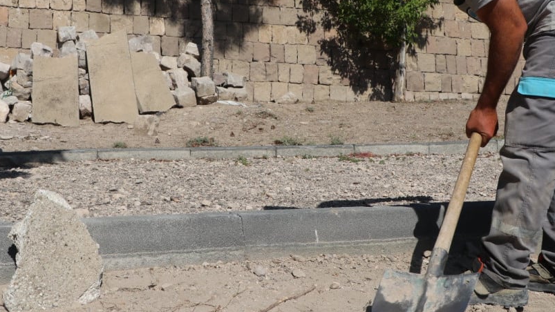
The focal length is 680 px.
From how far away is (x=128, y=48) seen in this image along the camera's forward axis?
11.9m

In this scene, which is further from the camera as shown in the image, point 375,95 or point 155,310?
point 375,95

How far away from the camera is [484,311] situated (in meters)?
3.09

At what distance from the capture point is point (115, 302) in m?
3.06

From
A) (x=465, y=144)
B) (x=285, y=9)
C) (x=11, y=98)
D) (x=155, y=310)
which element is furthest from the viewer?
(x=285, y=9)

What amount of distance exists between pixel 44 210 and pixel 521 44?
2226mm

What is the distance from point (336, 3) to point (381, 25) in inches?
46.1

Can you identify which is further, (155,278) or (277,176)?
(277,176)

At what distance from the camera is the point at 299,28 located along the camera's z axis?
47.4ft

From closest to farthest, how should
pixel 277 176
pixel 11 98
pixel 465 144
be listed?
1. pixel 277 176
2. pixel 465 144
3. pixel 11 98

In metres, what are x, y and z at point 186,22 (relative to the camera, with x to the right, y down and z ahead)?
(-1.82, -2.69, 13.55)

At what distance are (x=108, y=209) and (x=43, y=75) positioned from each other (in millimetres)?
7411

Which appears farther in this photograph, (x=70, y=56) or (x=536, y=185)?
(x=70, y=56)

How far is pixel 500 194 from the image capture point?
3107mm

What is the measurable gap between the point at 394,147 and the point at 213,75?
233 inches

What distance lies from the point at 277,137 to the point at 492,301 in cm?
710

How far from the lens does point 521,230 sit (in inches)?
121

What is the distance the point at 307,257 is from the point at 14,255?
58.0 inches

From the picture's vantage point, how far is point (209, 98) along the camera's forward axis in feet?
40.6

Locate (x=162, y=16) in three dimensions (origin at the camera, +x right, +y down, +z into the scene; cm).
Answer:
(-228, -278, 1339)

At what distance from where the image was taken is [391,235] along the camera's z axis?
3.80 m

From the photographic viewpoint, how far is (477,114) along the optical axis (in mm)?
3080

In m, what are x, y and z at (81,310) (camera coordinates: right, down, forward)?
(-0.86, 0.68, 2.99)
